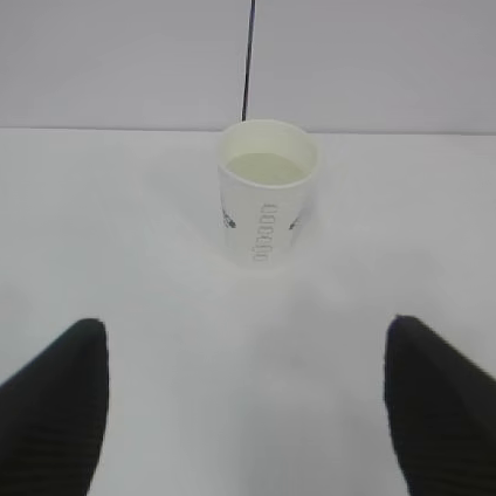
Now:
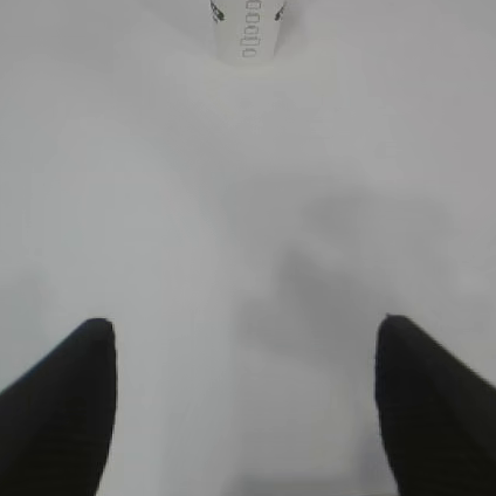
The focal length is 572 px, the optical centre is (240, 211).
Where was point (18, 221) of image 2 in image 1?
out of view
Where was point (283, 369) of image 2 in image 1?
out of view
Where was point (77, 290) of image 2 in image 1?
out of view
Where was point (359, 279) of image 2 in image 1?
out of view
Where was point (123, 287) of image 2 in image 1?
out of view
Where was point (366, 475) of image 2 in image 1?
out of view
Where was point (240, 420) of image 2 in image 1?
out of view
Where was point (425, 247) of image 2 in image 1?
out of view
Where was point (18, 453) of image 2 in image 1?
on the gripper
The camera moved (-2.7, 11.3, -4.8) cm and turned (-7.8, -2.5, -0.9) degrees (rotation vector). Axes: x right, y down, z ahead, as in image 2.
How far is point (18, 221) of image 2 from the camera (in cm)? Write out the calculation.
Same point in image 1: out of view, so can't triangulate
Depth ≈ 34.5 cm
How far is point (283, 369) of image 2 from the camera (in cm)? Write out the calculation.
Same point in image 1: out of view, so can't triangulate
Depth ≈ 29.5 cm
